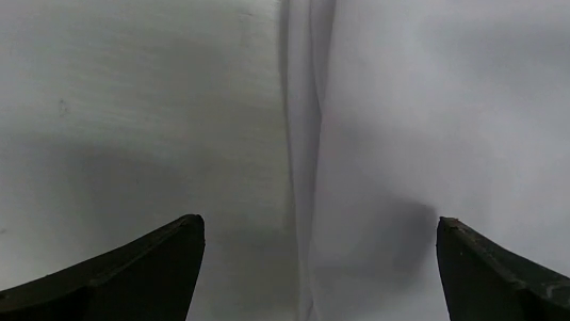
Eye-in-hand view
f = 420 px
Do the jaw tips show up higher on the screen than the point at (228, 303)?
yes

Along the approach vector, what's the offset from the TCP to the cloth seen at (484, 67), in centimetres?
5.4 cm

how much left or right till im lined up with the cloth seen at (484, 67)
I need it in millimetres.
right: 63 mm

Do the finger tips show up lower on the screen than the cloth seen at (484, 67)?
yes

